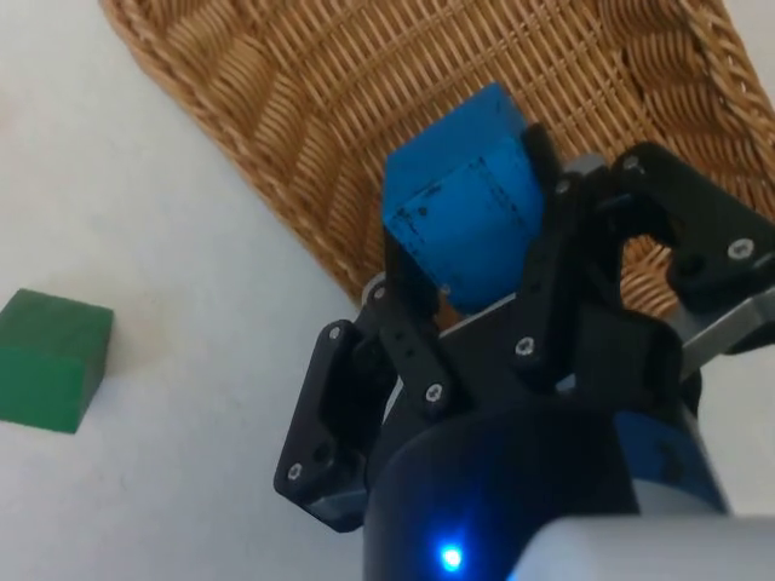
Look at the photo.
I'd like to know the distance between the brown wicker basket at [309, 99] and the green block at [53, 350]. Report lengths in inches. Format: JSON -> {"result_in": 6.9}
